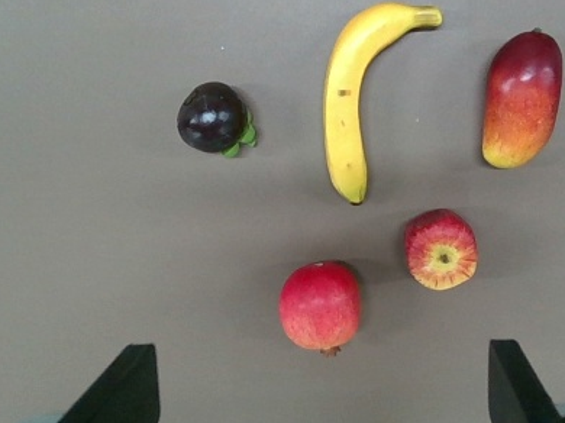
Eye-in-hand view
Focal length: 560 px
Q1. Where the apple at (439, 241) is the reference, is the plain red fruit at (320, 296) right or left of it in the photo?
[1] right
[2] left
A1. [2]

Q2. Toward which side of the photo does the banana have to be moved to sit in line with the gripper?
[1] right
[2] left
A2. [2]

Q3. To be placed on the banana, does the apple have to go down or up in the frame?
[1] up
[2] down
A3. [1]

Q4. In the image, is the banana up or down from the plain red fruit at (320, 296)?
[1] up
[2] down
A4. [1]

